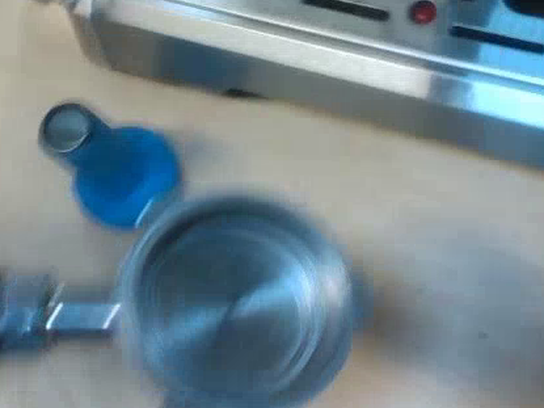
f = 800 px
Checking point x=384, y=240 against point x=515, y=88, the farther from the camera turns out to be point x=384, y=240.
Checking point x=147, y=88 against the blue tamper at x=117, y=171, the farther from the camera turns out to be point x=147, y=88.
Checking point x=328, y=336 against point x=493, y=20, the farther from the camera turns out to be point x=493, y=20.
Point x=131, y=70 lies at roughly 38.1 cm from the camera.
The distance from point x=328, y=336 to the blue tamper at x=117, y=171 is 13.0 cm.
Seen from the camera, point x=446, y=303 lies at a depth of 33.3 cm.
